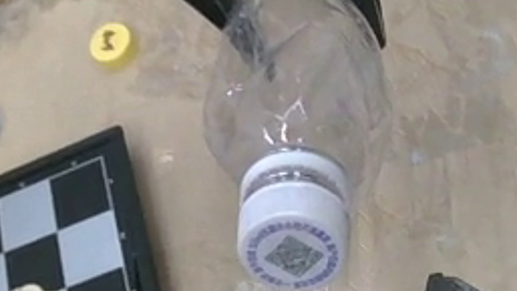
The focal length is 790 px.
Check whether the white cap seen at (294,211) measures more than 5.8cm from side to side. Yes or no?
No
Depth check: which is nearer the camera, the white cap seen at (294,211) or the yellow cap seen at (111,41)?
The white cap
